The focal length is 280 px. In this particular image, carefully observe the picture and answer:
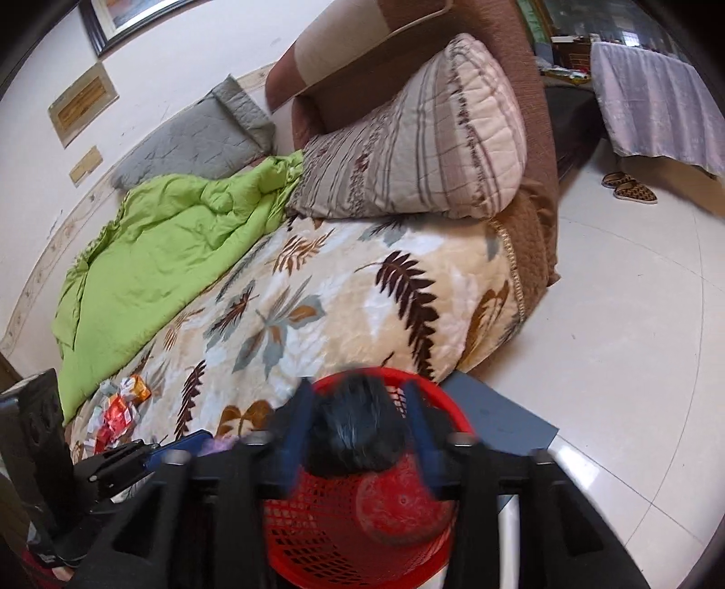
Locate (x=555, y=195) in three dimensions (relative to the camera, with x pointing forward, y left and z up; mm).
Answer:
(376, -357, 212)

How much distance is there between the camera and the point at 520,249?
0.36 meters

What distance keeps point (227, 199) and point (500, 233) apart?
69.1 cm

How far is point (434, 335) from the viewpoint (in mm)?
323

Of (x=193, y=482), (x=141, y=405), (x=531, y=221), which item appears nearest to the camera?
(x=193, y=482)

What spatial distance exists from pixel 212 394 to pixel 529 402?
0.65 metres

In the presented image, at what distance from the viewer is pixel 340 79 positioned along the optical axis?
0.55 metres

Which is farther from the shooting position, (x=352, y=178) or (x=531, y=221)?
(x=352, y=178)

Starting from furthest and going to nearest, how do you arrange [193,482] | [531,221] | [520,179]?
[531,221] > [520,179] > [193,482]

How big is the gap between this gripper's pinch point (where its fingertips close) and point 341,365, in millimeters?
170

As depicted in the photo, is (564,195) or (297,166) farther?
(564,195)

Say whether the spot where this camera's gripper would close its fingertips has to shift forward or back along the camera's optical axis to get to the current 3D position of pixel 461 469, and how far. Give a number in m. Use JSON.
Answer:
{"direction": "back", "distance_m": 0.060}

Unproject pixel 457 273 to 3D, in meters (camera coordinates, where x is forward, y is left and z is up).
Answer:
(0.326, -0.123, 0.049)

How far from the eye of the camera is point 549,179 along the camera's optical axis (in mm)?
382

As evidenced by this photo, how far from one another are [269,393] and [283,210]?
1.854ft

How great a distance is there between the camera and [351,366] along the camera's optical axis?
0.29 metres

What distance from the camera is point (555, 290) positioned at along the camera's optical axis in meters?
0.70

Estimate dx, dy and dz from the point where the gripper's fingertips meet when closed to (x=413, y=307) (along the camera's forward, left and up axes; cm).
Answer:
(18.5, -6.3, 4.3)

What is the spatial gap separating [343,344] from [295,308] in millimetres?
115

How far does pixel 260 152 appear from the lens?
877 millimetres

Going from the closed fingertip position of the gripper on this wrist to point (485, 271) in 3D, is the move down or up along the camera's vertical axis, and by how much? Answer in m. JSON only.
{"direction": "up", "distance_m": 0.091}

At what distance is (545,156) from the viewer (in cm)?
37.9

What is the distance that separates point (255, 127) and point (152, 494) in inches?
42.31

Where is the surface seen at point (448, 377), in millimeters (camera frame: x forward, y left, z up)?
(395, -136, -96)

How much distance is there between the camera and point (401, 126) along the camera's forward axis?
1.243 feet

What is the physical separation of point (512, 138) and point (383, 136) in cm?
24.1

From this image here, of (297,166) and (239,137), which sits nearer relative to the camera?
(297,166)
